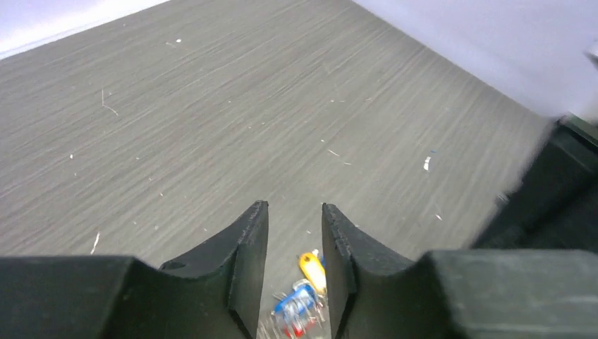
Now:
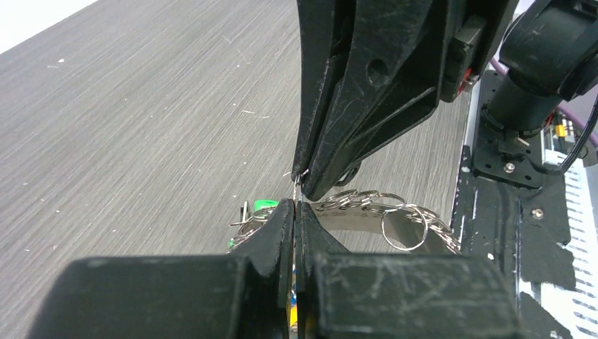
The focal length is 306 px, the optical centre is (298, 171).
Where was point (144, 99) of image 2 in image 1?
[246, 107]
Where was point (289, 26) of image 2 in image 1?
[384, 73]
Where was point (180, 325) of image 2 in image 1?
on the gripper
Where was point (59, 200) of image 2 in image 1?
[164, 183]
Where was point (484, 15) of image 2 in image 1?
moved
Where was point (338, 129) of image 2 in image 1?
moved
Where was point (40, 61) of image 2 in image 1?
[161, 34]
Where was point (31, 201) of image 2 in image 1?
[141, 176]
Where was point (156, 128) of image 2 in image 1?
[252, 140]
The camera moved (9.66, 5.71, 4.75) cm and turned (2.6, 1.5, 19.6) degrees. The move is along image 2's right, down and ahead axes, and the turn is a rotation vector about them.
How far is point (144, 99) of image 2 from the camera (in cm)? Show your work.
In image 1: (246, 107)
Lens distortion: small
Without the rotation = (246, 107) rotated by (-2.6, -1.5, -19.6) degrees = (222, 143)
Disparity in x = 222 - 144 = 78 px
Pixels from centre = 222 - 298 = -76 px
Depth = (focal length × move right - pixels from centre × move ahead) / disparity = (306 × 9.66 - (-76) × 4.75) / 78 = (2955.96 - (-361)) / 78 = 3316.96 / 78 = 42.5 cm
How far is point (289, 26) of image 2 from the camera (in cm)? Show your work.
In image 1: (384, 73)
Lens distortion: small
Without the rotation = (384, 73) rotated by (-2.6, -1.5, -19.6) degrees = (340, 67)
Disparity in x = 340 - 289 = 51 px
Pixels from centre = 340 - 298 = 42 px
Depth = (focal length × move right - pixels from centre × move ahead) / disparity = (306 × 9.66 - 42 × 4.75) / 51 = (2955.96 - 199.5) / 51 = 2756.46 / 51 = 54.0 cm
